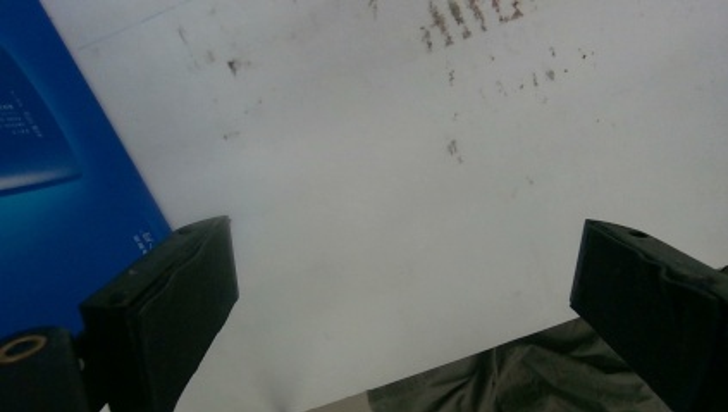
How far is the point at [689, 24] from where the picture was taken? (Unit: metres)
Approximately 0.230 m
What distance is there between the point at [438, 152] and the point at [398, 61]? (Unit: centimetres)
Approximately 6.2 cm
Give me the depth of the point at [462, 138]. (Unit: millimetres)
Approximately 243 mm
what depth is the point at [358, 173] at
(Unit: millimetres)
Approximately 247 mm
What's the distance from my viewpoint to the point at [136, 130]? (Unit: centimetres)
Approximately 23.1 cm
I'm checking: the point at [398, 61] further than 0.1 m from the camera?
Yes
